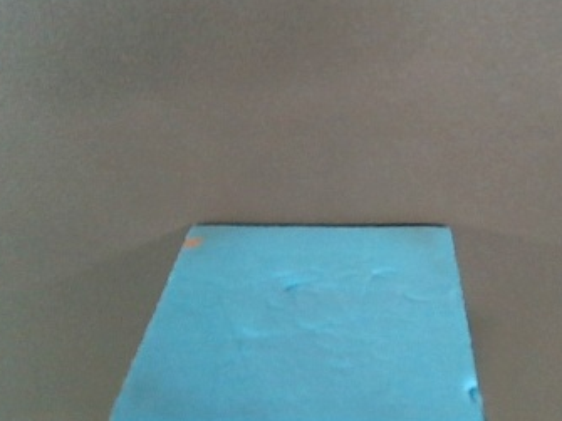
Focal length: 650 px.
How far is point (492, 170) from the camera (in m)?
0.146
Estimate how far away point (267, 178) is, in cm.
14.7
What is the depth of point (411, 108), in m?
0.138
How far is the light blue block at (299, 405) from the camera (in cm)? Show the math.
Real size ≈ 6.2 cm
Opposite edges: (116, 405), (478, 405)
Size in the image = 478 - 116 = 362 px
Depth = focal length * real size / size in the image = 650 * 6.2 / 362 = 11.1 cm
